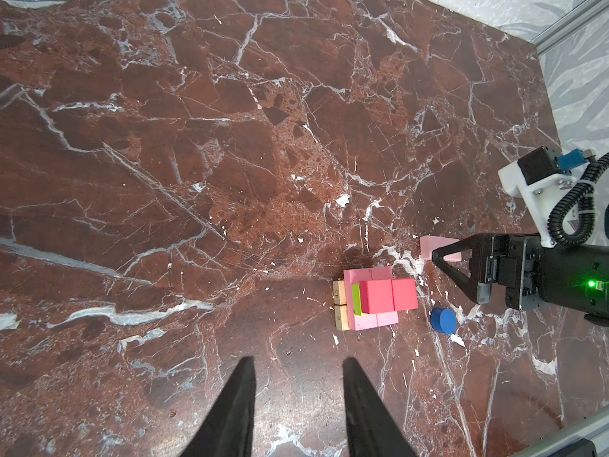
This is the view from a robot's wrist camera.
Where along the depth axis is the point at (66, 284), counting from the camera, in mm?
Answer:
217mm or so.
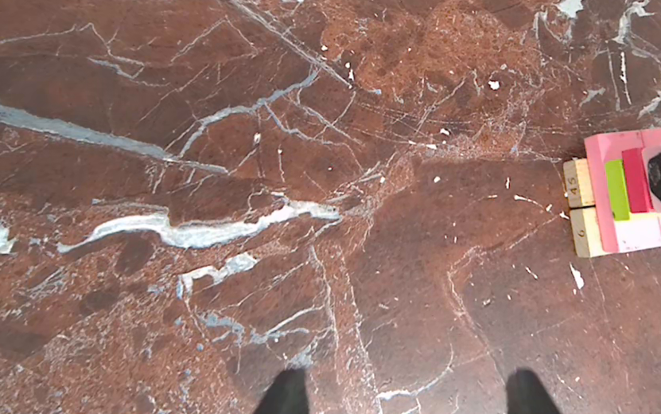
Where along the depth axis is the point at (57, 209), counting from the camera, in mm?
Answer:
274mm or so.
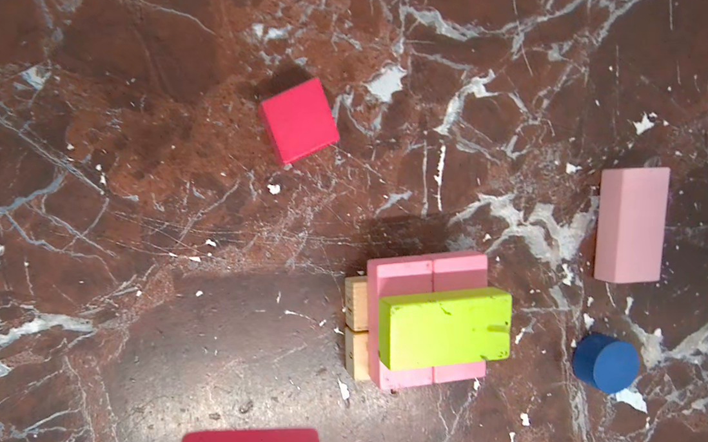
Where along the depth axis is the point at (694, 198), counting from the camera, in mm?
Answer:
312mm or so.
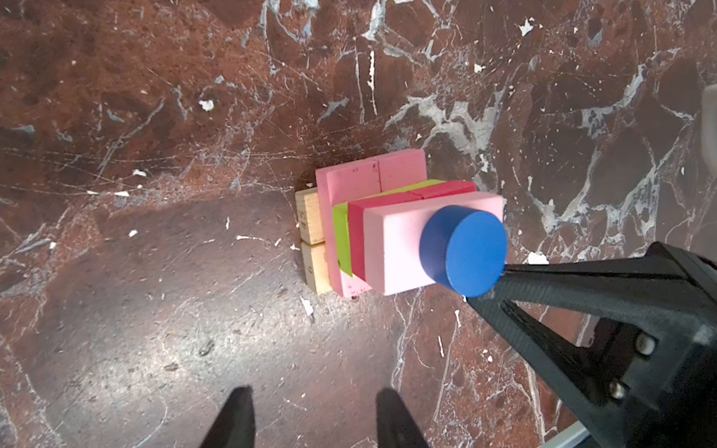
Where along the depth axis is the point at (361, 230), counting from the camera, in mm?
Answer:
159mm or so.
